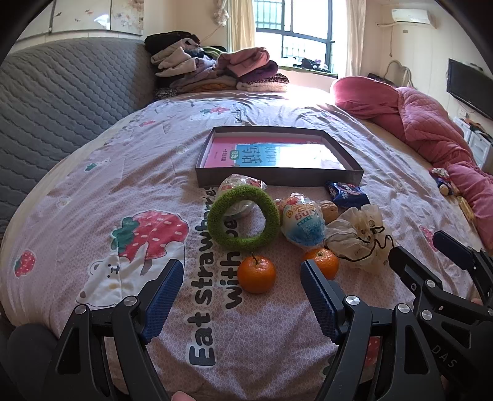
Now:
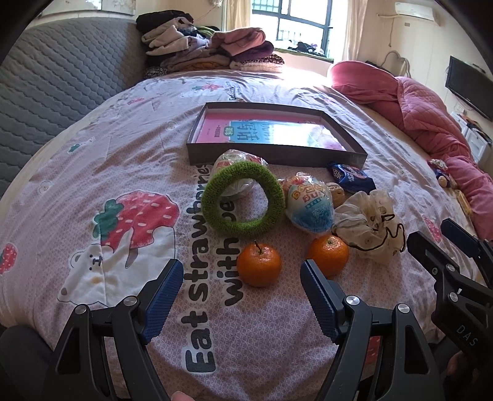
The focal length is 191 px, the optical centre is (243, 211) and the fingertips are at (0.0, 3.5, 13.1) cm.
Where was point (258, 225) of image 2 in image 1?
[257, 241]
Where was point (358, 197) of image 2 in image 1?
[350, 213]
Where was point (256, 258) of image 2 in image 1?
[252, 268]
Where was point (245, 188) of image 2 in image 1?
[245, 208]
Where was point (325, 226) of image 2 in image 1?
[315, 240]
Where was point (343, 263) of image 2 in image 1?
[333, 273]
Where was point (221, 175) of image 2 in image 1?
[223, 198]
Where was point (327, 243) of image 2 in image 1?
[318, 255]
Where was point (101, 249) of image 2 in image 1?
[118, 259]
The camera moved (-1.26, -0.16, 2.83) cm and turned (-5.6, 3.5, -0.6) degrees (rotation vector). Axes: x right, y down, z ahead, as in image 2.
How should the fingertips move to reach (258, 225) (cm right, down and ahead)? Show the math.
In image 1: (257, 241)
Lens distortion: small
Without the rotation = (257, 241) rotated by (5.6, -3.5, 0.6) degrees = (245, 222)
Shift in x = 245 − 258 = -13 px
Pixels from centre = 245 − 243 = 2 px
Depth = (focal length × move right − pixels from centre × move ahead) / shift = (191 × (-1.26) − 2 × 2.83) / (-13) = (-240.66 − 5.66) / (-13) = -246.32 / (-13) = 18.9 cm
Right of the camera = (x − centre x) × depth / focal length = (258 − 243) × 18.9 / 191 = 1.5 cm
Down from the camera = (y − centre y) × depth / focal length = (225 − 211) × 18.9 / 191 = 1.4 cm
Offset = (right, down, depth) − fingertips = (1.5, 1.4, 18.9) − (0.0, 3.5, 13.1) = (1.5, -2.1, 5.8) cm
Between the fingers? no
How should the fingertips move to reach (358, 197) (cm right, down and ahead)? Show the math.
In image 1: (350, 213)
Lens distortion: too large to triangulate
Estimated depth ≈ 18.9 cm
Right of the camera ≈ 13.2 cm
Down from the camera ≈ -1.6 cm
Offset = (right, down, depth) − fingertips = (13.2, -1.6, 18.9) − (0.0, 3.5, 13.1) = (13.2, -5.1, 5.8) cm
Between the fingers? no
